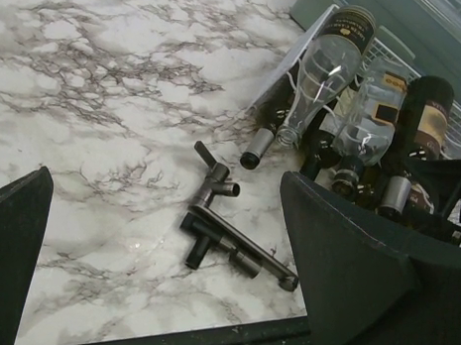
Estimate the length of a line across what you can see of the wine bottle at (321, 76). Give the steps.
True size: about 7.2 cm
Edges: (300, 62), (342, 90)
Size in pixels = sqrt((342 - 300)^2 + (90 - 62)^2) = 50 px
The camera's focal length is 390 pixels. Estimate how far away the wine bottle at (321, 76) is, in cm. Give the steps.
Depth = focal length * true size / size in pixels = 390 * 7.2 / 50 = 56.2 cm
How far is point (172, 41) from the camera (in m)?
0.70
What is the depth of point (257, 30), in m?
0.80
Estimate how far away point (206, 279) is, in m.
0.53
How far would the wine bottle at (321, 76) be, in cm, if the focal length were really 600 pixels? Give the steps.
Depth = focal length * true size / size in pixels = 600 * 7.2 / 50 = 86.4 cm
